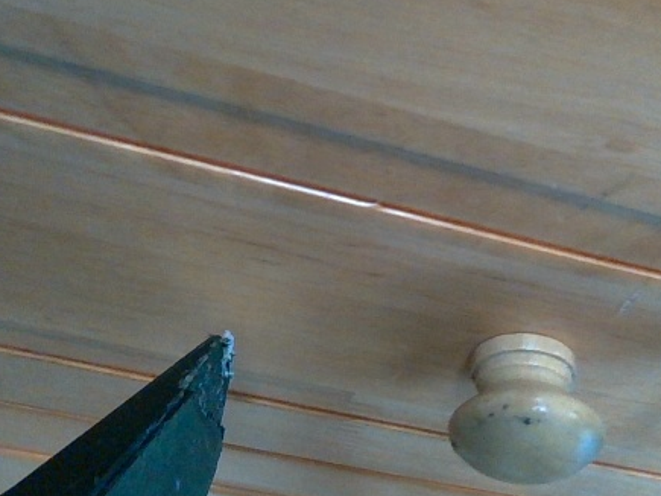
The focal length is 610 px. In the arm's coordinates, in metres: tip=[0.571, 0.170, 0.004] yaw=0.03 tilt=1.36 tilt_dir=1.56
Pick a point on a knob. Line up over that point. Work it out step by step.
Knob: at (526, 419)
Spot straight below the gripper: (465, 351)
Error right in the image ≈ 0.010 m
Error up in the image ≈ -0.011 m
Image right, in the arm's axes = (cos(yaw), sin(yaw)) = (cos(0.03), sin(0.03)) = (1.000, 0.030)
Image up, in the arm's axes = (-sin(yaw), cos(yaw)) = (-0.030, 1.000)
Move = error right × image right + error up × image up = 0.010 × (1.000, 0.030) + (-0.011) × (-0.030, 1.000) = (0.010, -0.011) m
New position = tip + move = (0.571, 0.170) + (0.010, -0.011) = (0.581, 0.159) m
Distance to move = √(0.010² + (-0.011)²) = 0.015 m
Already lined up (within 0.02 m)? 0.015 < 0.02, so yes
